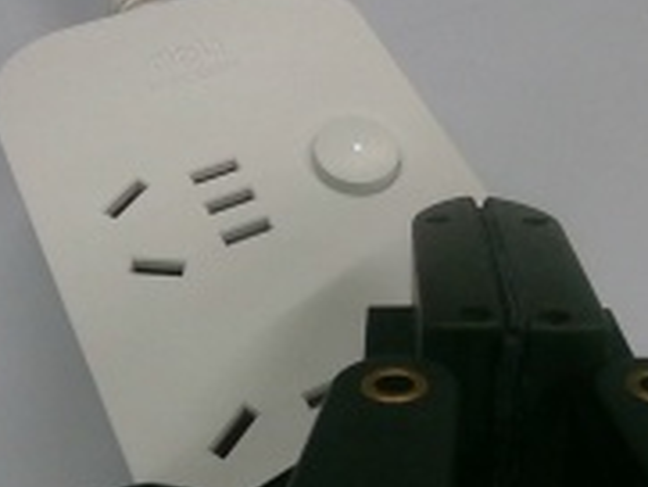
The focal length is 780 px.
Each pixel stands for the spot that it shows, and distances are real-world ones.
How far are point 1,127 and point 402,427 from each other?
92 mm

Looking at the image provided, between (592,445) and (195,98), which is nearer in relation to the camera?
(592,445)

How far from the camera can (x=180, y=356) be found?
0.362 ft

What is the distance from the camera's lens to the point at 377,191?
127 mm

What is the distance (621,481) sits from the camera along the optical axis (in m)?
0.066

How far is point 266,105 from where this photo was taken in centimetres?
13.6

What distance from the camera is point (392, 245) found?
0.121 metres

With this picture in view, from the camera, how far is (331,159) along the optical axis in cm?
12.7

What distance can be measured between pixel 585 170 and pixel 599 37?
0.155 ft

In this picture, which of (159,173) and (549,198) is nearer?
(159,173)

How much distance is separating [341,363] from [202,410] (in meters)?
0.020

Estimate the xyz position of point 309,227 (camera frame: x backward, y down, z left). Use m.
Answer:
(-0.123, -0.002, 0.002)

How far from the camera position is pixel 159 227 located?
122 mm

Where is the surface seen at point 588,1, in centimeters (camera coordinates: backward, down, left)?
(-21.3, -6.7, -7.4)

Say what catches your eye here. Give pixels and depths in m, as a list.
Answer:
- round button (356,155): 0.128 m

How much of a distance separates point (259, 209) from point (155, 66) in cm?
3.4

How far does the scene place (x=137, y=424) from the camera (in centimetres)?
10.5

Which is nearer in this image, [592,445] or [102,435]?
[592,445]
